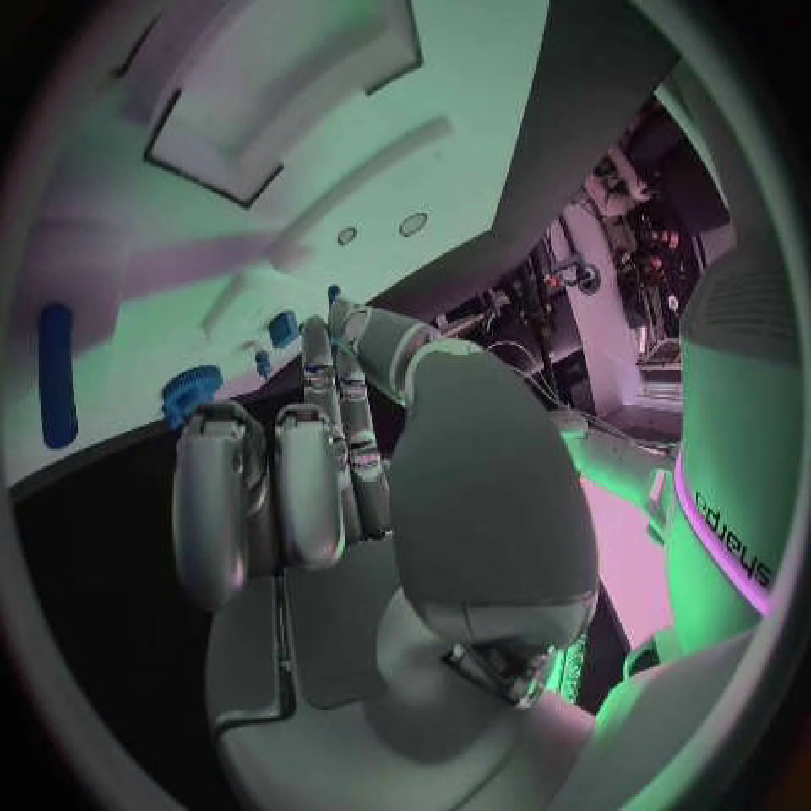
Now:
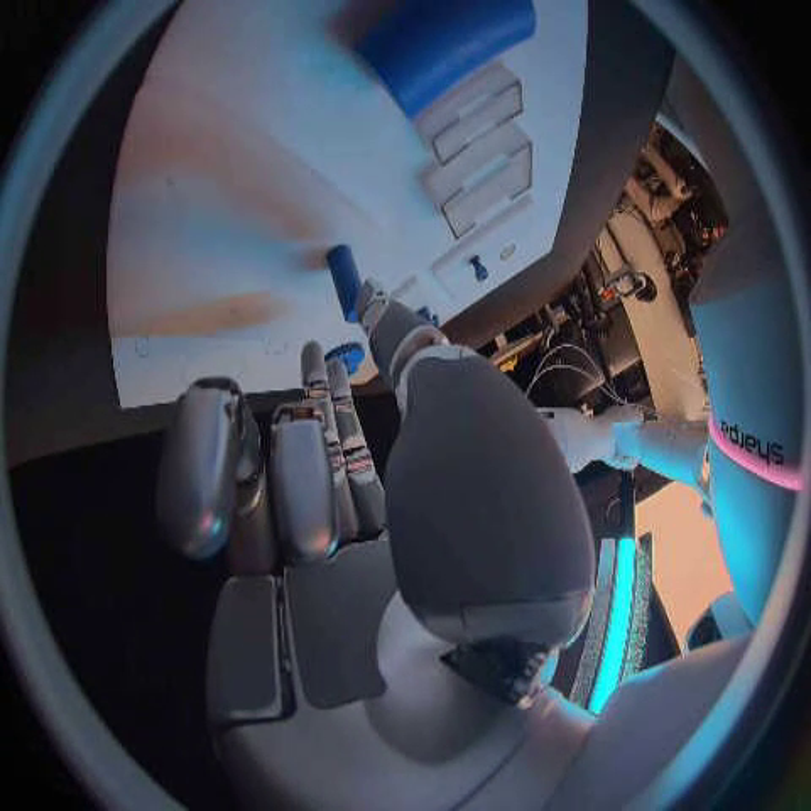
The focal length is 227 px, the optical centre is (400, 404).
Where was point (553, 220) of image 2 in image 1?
[495, 182]
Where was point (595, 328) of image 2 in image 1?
[540, 321]
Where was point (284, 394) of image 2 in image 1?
[149, 426]
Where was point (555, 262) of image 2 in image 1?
[499, 243]
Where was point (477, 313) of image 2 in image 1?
[391, 303]
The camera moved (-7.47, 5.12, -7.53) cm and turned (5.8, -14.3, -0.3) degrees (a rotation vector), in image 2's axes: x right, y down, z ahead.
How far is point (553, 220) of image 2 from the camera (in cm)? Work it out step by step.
In image 1: (495, 182)
Lens distortion: too large to triangulate
Depth ≈ 20.2 cm
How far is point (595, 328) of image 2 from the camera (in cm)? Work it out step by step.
In image 1: (540, 321)
Lens distortion: too large to triangulate
Depth ≈ 50.9 cm
